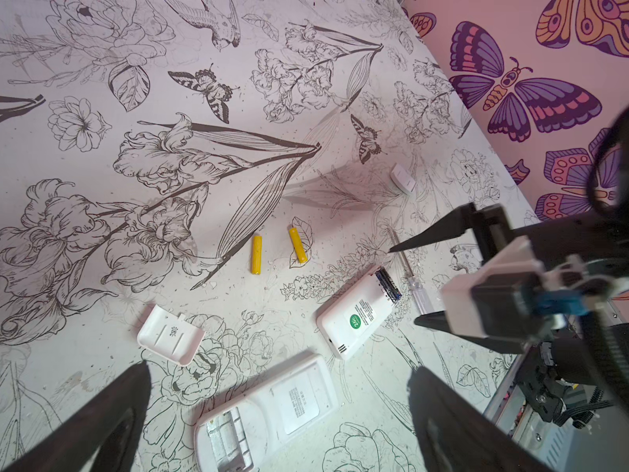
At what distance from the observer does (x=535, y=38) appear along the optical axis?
23.66 inches

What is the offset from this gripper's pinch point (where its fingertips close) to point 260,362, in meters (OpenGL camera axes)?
(-0.045, -0.077, -0.186)

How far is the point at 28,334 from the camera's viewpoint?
0.19 meters

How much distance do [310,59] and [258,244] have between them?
34.6cm

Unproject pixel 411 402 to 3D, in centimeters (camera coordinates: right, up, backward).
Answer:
(3.4, -5.6, -10.3)

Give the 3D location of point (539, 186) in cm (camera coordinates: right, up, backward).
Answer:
(51.3, 10.9, -69.5)

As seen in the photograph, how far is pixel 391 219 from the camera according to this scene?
441 mm

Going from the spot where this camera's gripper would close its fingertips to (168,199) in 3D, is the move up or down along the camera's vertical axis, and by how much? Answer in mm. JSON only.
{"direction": "up", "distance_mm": 87}

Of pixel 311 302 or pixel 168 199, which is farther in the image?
pixel 311 302

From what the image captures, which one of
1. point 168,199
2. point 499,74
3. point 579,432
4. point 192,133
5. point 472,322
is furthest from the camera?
point 499,74

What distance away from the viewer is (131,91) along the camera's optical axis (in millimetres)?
292

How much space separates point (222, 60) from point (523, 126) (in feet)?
2.20

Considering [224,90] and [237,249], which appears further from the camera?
[224,90]

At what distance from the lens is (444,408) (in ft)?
0.27

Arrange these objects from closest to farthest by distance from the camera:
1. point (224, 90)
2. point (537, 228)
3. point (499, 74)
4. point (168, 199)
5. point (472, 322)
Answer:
point (472, 322) < point (537, 228) < point (168, 199) < point (224, 90) < point (499, 74)

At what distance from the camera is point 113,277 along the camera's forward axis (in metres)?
0.23

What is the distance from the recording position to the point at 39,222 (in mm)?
213

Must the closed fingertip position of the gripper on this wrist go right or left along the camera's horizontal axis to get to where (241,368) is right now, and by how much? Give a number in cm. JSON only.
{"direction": "left", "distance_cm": 6.3}

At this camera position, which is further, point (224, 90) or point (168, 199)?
point (224, 90)

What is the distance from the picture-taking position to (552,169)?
0.67 meters

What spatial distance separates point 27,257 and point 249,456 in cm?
26.1

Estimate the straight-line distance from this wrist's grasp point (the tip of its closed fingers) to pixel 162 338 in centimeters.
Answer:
20.1

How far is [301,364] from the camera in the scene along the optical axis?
28.8 cm

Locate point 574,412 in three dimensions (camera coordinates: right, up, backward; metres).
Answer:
(0.391, -0.252, -0.475)

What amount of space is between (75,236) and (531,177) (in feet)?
2.88

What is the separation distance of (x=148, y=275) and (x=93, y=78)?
0.754 ft

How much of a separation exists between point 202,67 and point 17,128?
0.22 m
